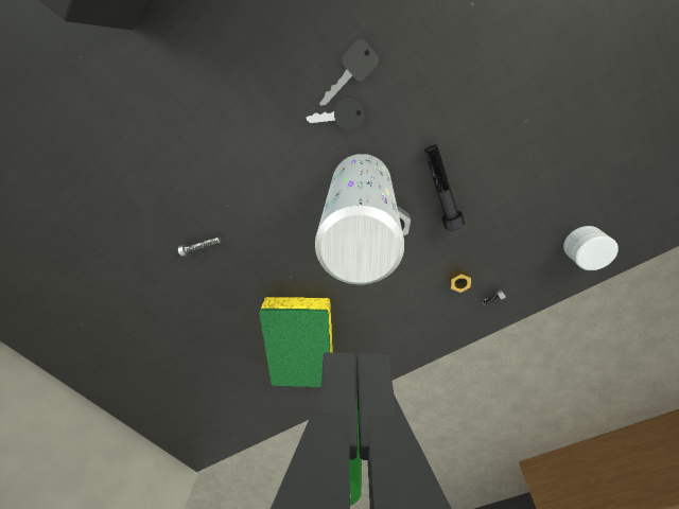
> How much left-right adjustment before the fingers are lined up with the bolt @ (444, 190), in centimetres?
8.3 to the right
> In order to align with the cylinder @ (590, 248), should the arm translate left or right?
right
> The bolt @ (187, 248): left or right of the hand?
left
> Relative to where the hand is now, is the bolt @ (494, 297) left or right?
right
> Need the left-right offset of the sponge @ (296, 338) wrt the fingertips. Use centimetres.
5.5 to the left
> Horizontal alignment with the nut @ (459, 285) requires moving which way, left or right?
right
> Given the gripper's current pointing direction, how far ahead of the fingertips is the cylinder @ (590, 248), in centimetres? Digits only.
19.0
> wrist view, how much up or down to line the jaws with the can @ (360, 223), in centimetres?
1.2 up
